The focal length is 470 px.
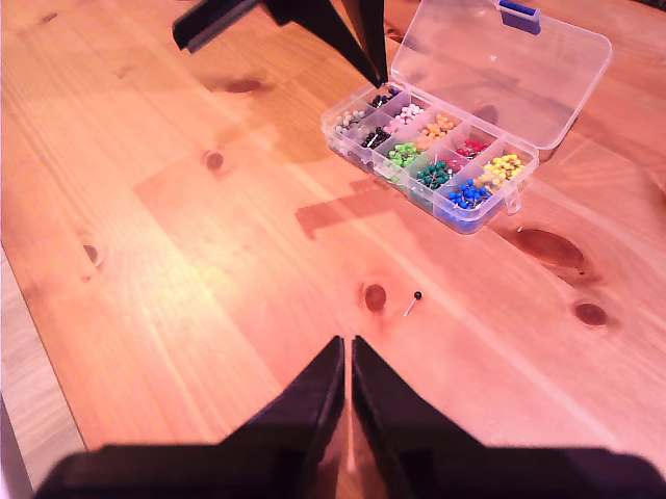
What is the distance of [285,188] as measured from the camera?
30.0cm

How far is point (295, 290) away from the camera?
0.832 feet

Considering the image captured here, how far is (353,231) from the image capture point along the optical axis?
0.272 metres

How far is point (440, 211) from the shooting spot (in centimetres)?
26.0

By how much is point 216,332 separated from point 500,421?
142 mm

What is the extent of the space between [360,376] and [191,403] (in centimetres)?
14.8

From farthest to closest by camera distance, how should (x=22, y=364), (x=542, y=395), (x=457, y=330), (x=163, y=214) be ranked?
(x=163, y=214)
(x=22, y=364)
(x=457, y=330)
(x=542, y=395)

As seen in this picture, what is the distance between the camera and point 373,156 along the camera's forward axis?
0.928 ft

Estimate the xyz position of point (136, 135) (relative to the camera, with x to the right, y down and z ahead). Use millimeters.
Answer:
(-153, -88, 355)

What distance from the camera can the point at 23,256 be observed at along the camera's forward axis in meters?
0.297

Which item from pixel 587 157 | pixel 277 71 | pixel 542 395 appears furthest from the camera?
pixel 277 71

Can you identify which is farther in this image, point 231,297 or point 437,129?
point 437,129

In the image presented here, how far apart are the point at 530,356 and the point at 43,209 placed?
316 mm

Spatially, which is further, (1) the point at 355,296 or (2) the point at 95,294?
(2) the point at 95,294

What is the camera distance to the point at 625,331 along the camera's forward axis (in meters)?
0.215

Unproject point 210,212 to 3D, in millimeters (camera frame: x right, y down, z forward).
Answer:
(-81, -25, 297)

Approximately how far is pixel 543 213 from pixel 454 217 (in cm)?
5.0

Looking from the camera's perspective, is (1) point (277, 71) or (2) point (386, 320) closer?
(2) point (386, 320)

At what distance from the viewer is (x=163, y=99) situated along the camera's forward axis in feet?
1.238

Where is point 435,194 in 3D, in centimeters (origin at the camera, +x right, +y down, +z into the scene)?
(5.2, -3.1, 25.7)

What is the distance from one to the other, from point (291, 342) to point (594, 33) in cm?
28.8

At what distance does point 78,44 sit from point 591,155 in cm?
46.0

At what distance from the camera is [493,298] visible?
23.4cm
